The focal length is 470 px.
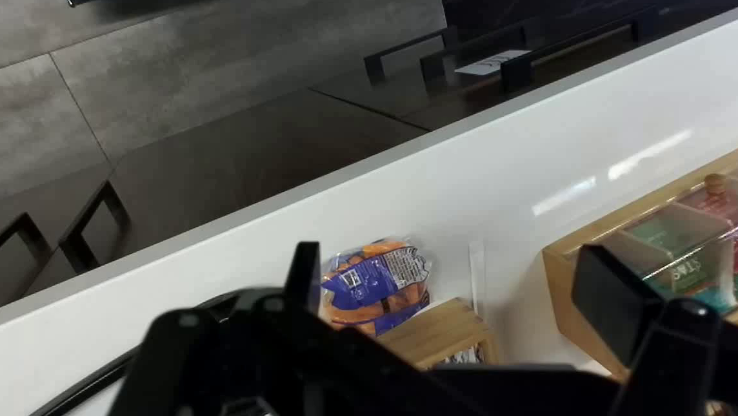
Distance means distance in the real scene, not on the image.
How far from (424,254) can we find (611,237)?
0.193 meters

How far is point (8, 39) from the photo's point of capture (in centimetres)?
97.6

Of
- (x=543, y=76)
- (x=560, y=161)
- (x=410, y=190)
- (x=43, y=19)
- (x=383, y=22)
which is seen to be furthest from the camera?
(x=383, y=22)

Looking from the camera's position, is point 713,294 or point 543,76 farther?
point 543,76

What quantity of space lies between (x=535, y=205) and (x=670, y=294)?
14.0 centimetres

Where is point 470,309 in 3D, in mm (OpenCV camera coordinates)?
(97, 97, 456)

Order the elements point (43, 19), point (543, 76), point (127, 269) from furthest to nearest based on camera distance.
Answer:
point (43, 19), point (543, 76), point (127, 269)

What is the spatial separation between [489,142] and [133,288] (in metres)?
0.323

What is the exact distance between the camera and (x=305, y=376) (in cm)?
9.3

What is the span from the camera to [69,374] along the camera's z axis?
367 mm

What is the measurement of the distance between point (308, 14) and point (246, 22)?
0.150 metres

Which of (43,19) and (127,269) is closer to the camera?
(127,269)

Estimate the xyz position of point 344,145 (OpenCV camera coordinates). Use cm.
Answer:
(-2.9, -7.4, 56.7)

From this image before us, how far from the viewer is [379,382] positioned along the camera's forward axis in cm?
8.3

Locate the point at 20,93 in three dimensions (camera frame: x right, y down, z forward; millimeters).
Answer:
(-755, -248, 1013)

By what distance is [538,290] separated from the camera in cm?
50.2

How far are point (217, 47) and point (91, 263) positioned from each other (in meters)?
0.796

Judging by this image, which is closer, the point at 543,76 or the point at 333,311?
the point at 333,311

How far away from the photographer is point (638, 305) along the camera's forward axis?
0.127m

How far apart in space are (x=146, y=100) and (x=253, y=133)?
1.406 feet

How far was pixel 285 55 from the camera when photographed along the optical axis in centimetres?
115.8

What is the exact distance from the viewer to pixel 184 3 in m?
1.057

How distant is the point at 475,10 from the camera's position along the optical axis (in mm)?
1197
